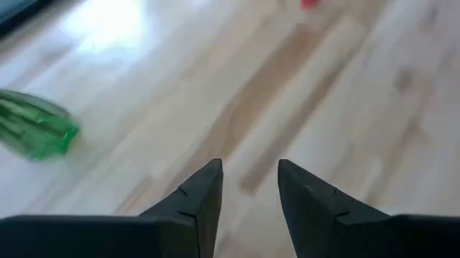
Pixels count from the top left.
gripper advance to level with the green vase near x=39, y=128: 0.14 m.
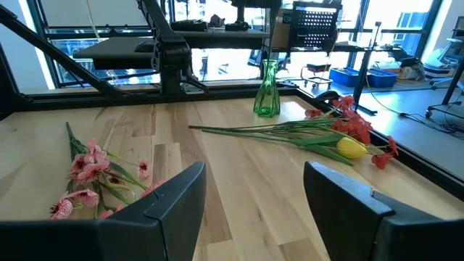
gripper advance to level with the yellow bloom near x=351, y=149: 0.26 m.
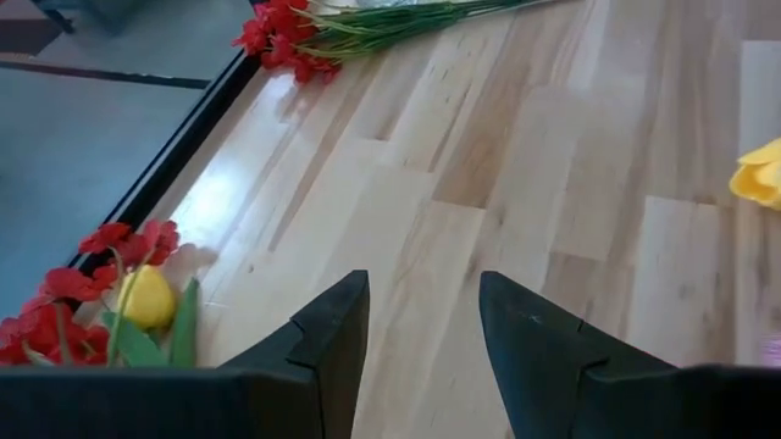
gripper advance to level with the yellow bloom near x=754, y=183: 0.10 m.
